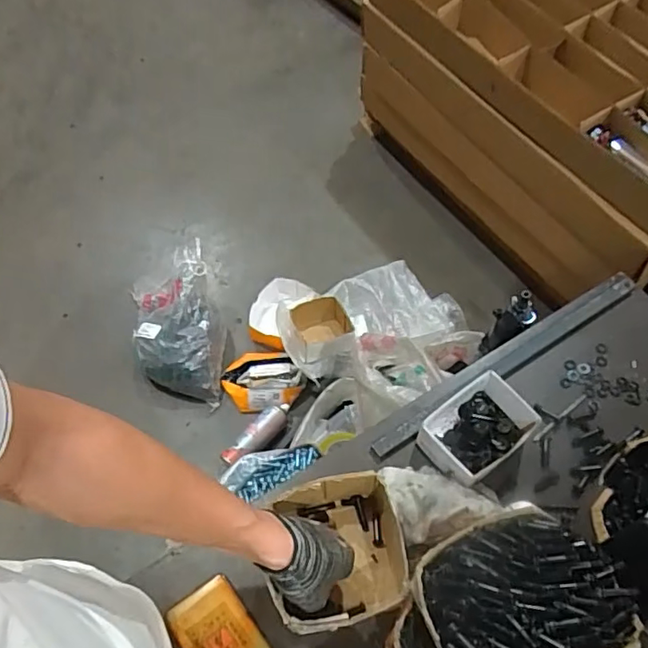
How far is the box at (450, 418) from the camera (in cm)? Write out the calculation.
Opposite edges: (434, 466), (518, 393)
Physical size ≈ 13.5 cm
Size in the image = √((518 − 434)² + (466 − 393)²) = 111 px
Focal length ≈ 550 px
Distance = focal length × physical size / size in the image = 550 × 13.5 / 111 = 66.9 cm
